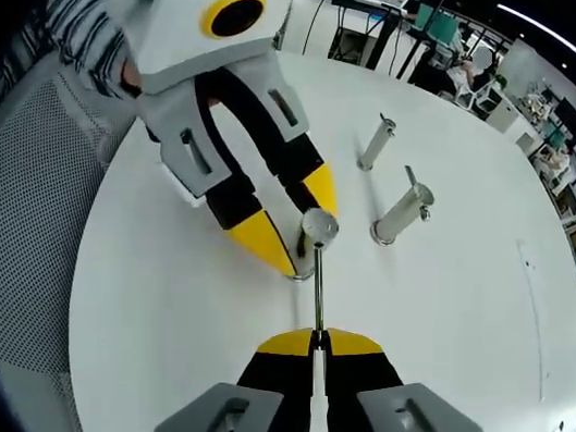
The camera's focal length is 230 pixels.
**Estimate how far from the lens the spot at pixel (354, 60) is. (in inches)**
76.6

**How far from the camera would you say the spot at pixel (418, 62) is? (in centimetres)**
150.5

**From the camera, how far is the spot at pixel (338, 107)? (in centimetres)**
29.9

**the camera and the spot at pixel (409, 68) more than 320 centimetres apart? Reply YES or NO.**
NO.

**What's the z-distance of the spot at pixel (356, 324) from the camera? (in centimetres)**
15.1

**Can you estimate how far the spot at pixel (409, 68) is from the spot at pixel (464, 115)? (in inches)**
59.9

